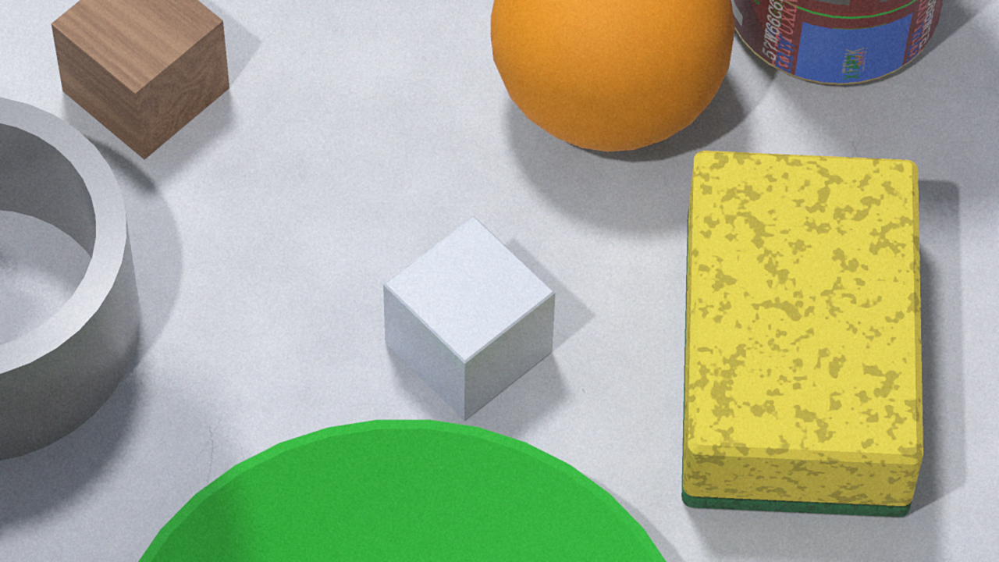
3D dist the block at pixel 141,65 to the cube at pixel 468,317 (cm) ... 12.6
distance camera to the spot at pixel 32,51 (cm) ... 105.9
distance from camera to the cube at pixel 468,317 (cm) ... 97.4
distance camera to the spot at pixel 215,69 (cm) ... 103.9
the spot at pixel 707,342 distance to camera (cm) ... 97.0
Euclidean distance the spot at pixel 620,371 to the sponge at pixel 802,335 (cm) ... 6.0
the sponge at pixel 802,335 observed depth (cm) ... 97.2
